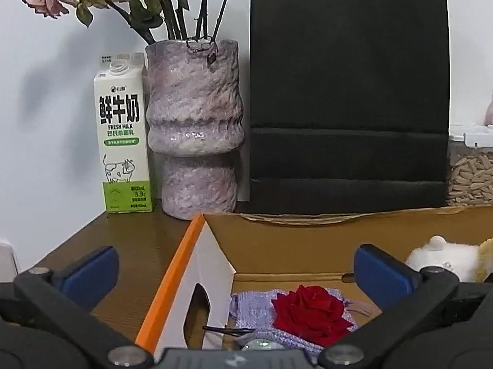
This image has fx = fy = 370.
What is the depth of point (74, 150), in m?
0.656
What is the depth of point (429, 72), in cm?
40.6
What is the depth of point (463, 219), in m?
0.318
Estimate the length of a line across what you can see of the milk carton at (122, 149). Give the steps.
True span ≈ 23.8 cm
Edges: (118, 54), (126, 211)
Span in the image = √((126 - 118)² + (211 - 54)²) = 157 px
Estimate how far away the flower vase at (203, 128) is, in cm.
50.3
